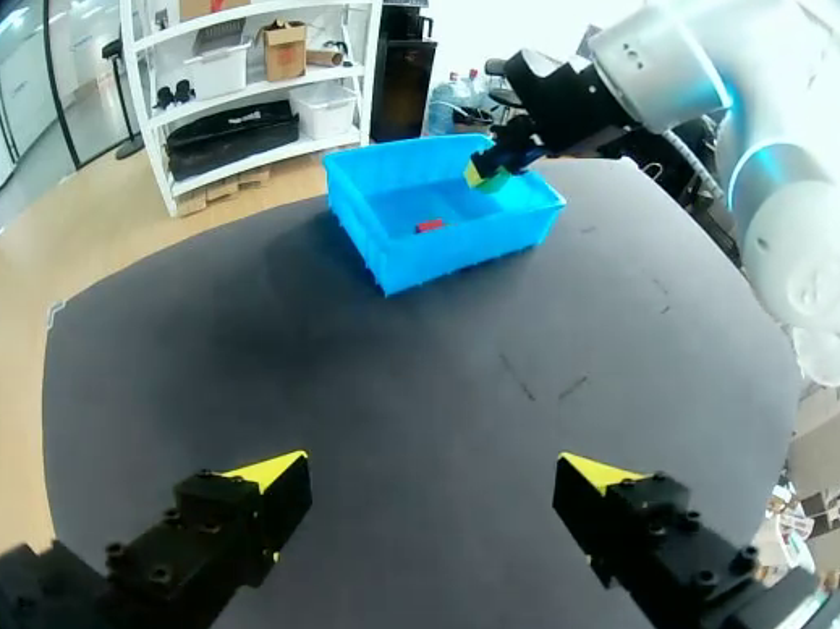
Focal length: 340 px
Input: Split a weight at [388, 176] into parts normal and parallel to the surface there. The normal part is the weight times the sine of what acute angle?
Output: Approximately 6°.
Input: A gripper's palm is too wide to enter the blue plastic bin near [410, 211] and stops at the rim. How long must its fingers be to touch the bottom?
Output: Approximately 6.8 centimetres.
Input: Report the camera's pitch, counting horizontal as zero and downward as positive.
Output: Approximately 54°.
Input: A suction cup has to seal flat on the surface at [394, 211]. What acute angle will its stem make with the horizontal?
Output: Approximately 86°.
